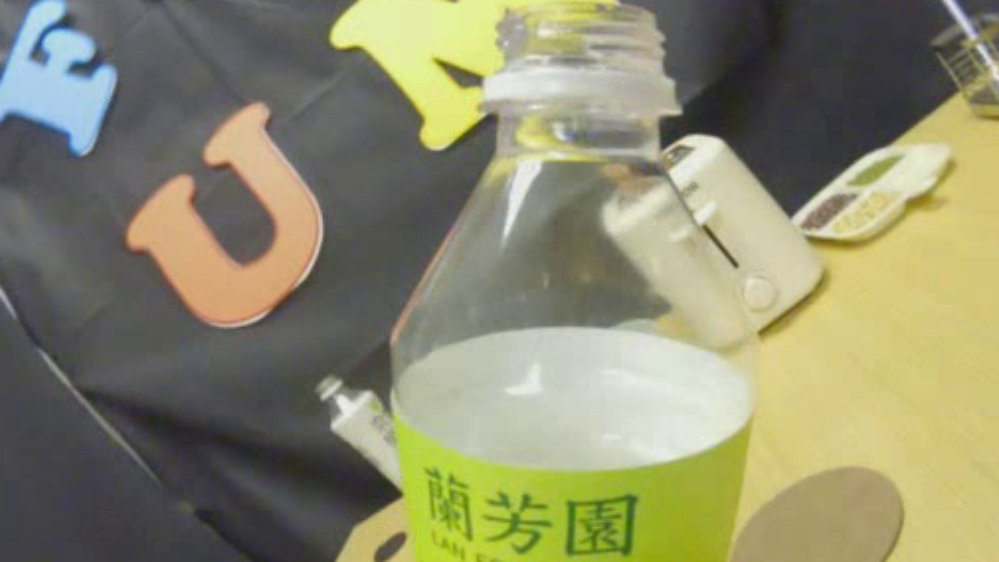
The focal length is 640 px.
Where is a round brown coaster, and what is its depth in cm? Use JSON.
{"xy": [817, 539], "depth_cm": 28.9}
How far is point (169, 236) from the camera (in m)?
0.809
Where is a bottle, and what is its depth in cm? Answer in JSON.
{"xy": [570, 341], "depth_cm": 9.1}
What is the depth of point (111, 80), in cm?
75.2
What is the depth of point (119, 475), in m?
0.720
